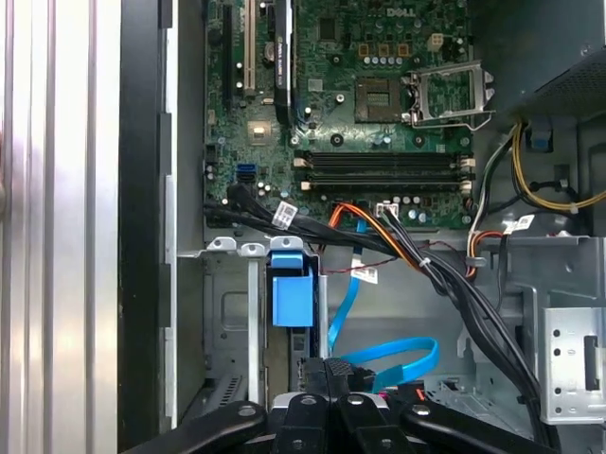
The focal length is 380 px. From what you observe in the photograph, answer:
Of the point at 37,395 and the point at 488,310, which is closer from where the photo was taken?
the point at 488,310

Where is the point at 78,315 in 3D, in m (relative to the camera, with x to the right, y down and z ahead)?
(-0.212, 0.080, 0.354)

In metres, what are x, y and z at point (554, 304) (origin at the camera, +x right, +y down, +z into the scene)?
(0.161, 0.046, 0.235)

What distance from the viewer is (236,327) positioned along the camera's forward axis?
13.81 inches

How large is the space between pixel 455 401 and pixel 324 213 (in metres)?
0.196

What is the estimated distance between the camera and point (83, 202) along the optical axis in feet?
1.174

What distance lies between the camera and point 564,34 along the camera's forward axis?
0.771 feet

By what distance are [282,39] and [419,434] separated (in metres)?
0.266

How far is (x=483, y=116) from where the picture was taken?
0.322m

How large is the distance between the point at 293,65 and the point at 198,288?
7.86 inches

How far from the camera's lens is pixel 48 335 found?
353mm

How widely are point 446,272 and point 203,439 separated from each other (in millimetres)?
232

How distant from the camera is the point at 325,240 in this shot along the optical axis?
11.13 inches

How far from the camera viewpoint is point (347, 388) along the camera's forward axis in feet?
0.441

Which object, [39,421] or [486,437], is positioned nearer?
[486,437]

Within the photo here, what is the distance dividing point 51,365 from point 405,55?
17.29 inches

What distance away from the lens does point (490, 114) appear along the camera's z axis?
321 millimetres

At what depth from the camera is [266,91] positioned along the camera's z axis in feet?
1.125

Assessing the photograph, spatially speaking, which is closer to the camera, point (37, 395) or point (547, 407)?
point (547, 407)

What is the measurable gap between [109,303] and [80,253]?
0.055 meters

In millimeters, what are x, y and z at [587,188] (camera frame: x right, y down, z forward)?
(268, -40, 347)

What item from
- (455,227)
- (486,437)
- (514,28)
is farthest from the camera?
(455,227)

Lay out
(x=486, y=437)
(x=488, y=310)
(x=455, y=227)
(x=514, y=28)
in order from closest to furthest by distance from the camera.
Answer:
(x=486, y=437), (x=488, y=310), (x=514, y=28), (x=455, y=227)
